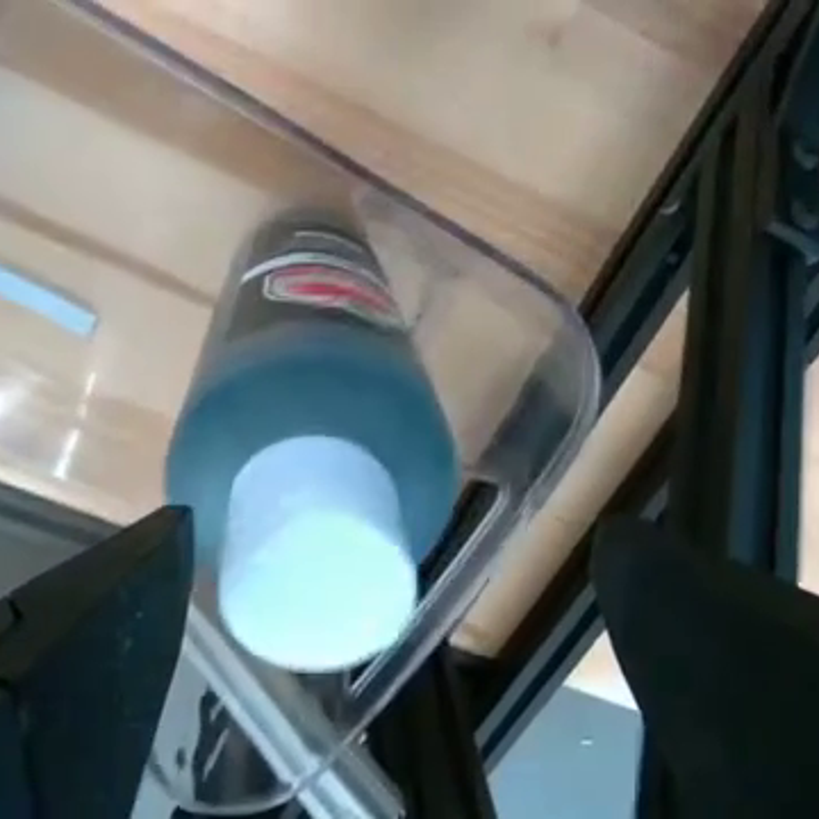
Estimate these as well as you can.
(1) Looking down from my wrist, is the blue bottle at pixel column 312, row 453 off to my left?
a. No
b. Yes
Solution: b. Yes
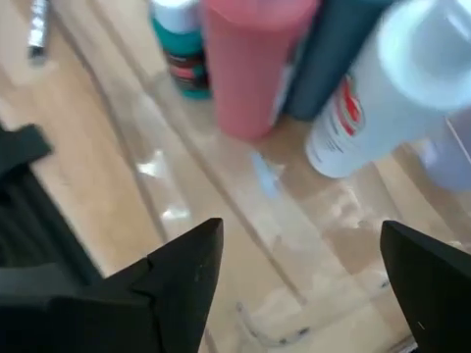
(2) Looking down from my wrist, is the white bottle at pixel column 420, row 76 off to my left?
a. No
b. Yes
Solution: a. No
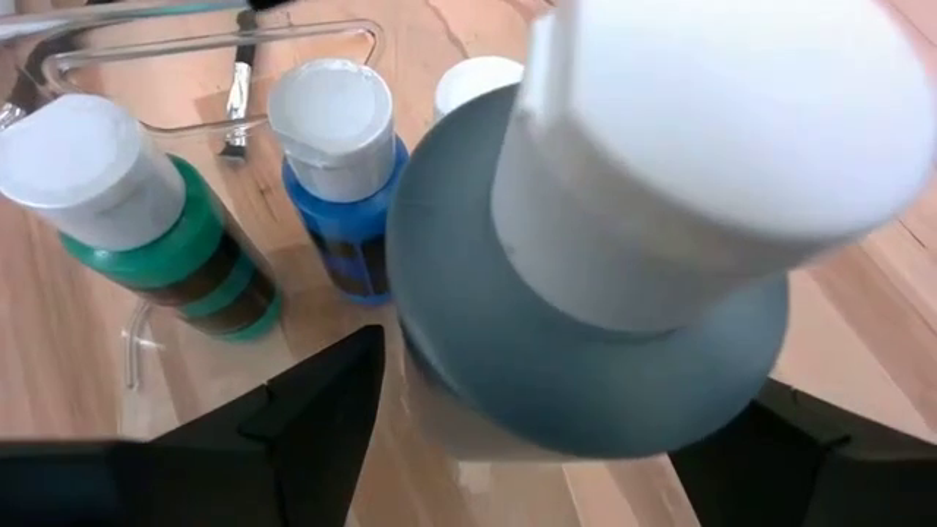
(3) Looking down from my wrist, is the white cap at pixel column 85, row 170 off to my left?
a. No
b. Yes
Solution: b. Yes
